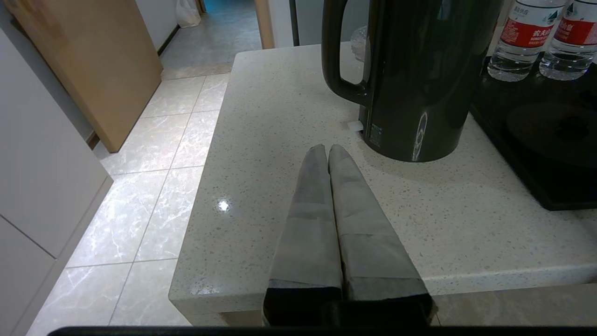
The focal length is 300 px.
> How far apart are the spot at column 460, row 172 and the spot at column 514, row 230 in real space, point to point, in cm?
Approximately 9.2 cm
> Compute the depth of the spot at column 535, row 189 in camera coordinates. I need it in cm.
Approximately 34.2 cm
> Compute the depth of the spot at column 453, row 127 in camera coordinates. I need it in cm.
Approximately 37.7 cm
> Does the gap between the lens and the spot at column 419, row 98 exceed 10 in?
Yep
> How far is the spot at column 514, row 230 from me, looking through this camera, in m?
Approximately 0.317 m
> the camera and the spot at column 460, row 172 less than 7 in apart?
Nope
